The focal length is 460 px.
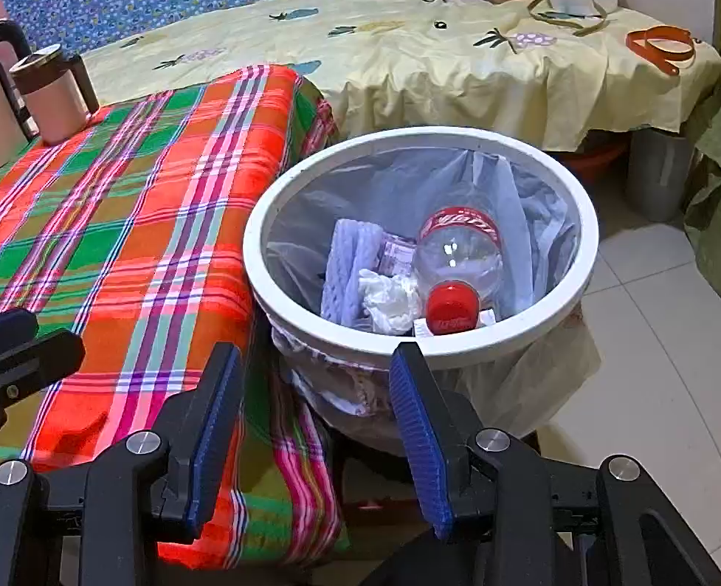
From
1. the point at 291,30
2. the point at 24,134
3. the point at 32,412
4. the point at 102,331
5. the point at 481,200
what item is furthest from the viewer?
the point at 291,30

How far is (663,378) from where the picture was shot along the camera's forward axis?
0.72 m

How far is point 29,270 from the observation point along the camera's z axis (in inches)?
12.57

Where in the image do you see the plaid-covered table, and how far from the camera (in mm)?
(116, 226), 344 mm

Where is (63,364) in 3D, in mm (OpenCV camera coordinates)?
(-111, 31, 146)

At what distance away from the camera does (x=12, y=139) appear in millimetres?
534

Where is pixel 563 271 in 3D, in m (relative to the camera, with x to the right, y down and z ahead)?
(0.141, -0.012, 0.294)

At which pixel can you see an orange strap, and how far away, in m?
[659, 42], 0.670 m

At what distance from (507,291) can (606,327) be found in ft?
1.86

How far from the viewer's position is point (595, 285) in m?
0.90

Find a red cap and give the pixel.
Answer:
[452,308]

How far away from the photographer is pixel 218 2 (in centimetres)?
131.8

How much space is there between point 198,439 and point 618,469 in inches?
3.19

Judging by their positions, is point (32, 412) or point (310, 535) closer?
point (32, 412)

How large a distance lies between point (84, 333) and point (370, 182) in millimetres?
269

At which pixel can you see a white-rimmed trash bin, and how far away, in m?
[589,226], 0.267 m

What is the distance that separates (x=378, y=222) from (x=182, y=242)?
179 mm

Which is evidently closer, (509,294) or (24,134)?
(509,294)

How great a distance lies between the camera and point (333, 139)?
66.5 cm

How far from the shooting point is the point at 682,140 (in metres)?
0.78

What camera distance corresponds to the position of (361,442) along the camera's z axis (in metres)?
0.29
